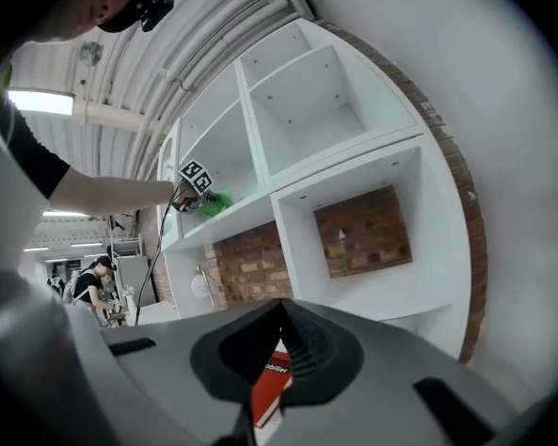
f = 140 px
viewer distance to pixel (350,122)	40 centimeters
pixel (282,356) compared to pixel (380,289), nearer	pixel (380,289)
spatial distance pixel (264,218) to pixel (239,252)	35 centimeters
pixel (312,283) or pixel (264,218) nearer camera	pixel (312,283)
